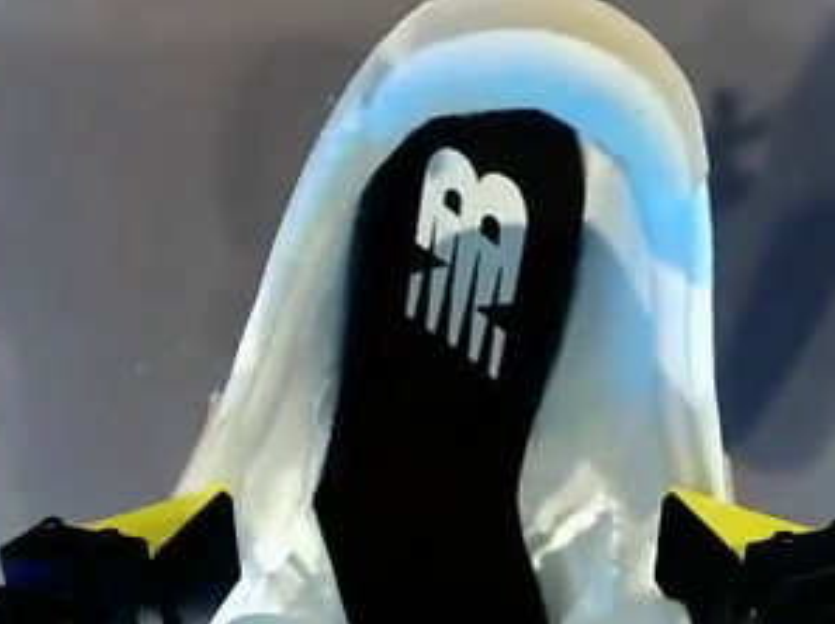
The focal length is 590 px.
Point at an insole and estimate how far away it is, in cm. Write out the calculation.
Pixel: (462, 260)
Edge pixels: (342, 388), (538, 405)
Span in the image = √((538 - 342)² + (405 - 388)²) = 197 px
Real span ≈ 5.3 cm
Depth = focal length · real span / span in the image = 590 · 5.3 / 197 = 15.9 cm
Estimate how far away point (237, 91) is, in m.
0.180
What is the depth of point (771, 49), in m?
0.183
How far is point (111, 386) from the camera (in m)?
0.198
